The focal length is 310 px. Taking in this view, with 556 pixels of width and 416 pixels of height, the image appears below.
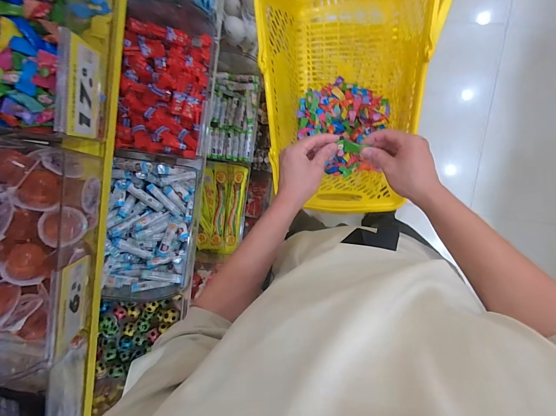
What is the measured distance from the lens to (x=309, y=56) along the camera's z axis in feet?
2.595

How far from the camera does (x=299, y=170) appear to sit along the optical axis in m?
0.472

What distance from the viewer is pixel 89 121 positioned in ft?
1.189

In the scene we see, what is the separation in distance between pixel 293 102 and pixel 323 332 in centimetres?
67.0

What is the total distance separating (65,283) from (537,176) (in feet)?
5.290

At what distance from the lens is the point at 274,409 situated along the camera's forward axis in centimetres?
18.0

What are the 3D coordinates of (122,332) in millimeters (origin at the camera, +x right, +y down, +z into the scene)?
(-333, 267, 661)

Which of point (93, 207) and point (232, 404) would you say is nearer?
point (232, 404)

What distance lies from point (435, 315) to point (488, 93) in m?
1.396

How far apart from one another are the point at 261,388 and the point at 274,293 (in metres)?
0.121

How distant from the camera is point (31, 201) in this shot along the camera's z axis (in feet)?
1.203

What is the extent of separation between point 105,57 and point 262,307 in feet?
1.198

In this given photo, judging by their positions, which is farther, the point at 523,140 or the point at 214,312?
the point at 523,140

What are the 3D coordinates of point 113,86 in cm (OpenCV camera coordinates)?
(-22.1, -16.5, 41.6)

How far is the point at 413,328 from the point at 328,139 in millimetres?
321

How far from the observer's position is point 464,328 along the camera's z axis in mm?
241

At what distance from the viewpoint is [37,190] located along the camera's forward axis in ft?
1.190

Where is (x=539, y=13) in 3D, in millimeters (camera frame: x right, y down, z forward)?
(1022, -764, 1204)

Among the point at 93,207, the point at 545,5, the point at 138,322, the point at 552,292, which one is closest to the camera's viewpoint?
the point at 552,292

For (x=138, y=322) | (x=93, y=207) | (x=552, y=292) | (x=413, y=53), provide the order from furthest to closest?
(x=138, y=322) → (x=413, y=53) → (x=93, y=207) → (x=552, y=292)

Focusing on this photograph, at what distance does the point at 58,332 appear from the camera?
1.157 ft

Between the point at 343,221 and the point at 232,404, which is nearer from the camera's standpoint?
the point at 232,404

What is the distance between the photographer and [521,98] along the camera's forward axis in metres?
1.260
